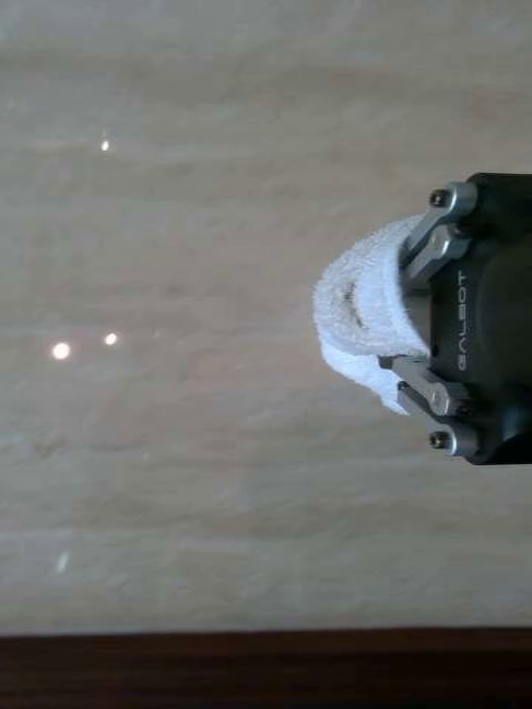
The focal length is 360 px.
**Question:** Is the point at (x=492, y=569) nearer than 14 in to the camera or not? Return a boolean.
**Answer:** True

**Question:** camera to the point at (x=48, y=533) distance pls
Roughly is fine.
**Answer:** 11 in from the camera.

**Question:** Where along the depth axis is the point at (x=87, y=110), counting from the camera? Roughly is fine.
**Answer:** The depth is 10 in.

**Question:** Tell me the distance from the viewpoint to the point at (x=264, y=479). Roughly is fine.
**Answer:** Looks like 10 in.

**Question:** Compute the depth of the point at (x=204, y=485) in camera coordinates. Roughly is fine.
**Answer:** Roughly 10 in.

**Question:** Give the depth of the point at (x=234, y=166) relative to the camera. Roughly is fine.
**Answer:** 10 in from the camera.

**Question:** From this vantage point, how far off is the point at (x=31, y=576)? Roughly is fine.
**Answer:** It's roughly 11 in from the lens.

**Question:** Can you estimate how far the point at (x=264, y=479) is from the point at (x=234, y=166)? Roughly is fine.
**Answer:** About 9 in, straight-line.

